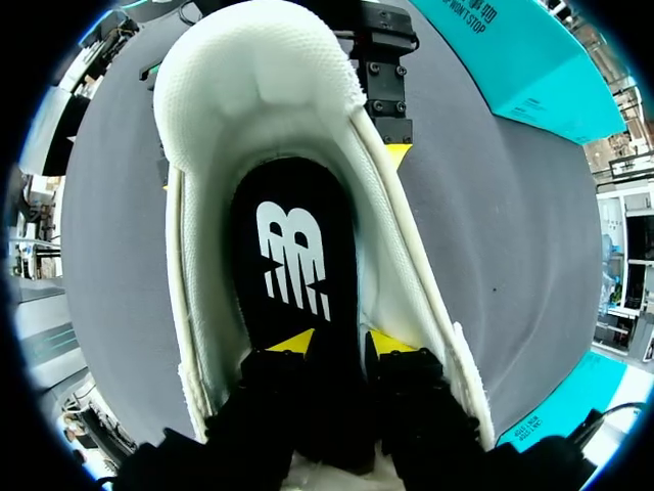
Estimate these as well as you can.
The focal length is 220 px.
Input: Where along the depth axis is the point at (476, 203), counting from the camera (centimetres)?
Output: About 14.1 cm
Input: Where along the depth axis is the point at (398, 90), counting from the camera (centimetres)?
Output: About 8.0 cm
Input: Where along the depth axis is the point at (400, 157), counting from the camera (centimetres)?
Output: About 9.7 cm
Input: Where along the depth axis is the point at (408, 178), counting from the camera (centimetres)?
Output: About 13.7 cm
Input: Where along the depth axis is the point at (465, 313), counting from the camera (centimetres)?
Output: About 14.2 cm
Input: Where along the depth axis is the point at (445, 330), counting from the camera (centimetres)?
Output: About 7.6 cm
